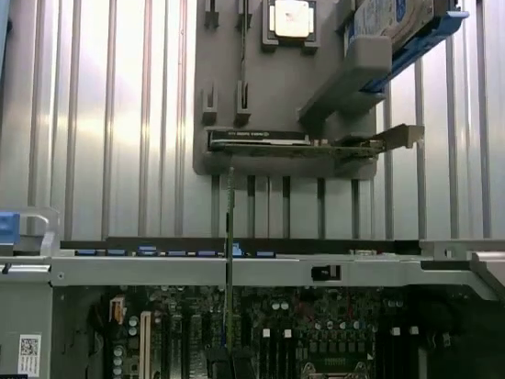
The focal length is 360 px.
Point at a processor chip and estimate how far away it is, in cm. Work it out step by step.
Position in the image: (294, 15)
Edges: (274, 18), (313, 18)
Size in the image = 313 − 274 = 39 px
Actual size ≈ 4.5 cm
Depth = focal length × actual size ÷ size in the image = 360 × 4.5 ÷ 39 = 41.5 cm
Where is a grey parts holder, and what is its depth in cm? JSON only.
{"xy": [277, 90], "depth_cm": 40.4}
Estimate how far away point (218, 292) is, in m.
0.375
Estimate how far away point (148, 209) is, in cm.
39.4
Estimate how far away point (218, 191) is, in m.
0.401
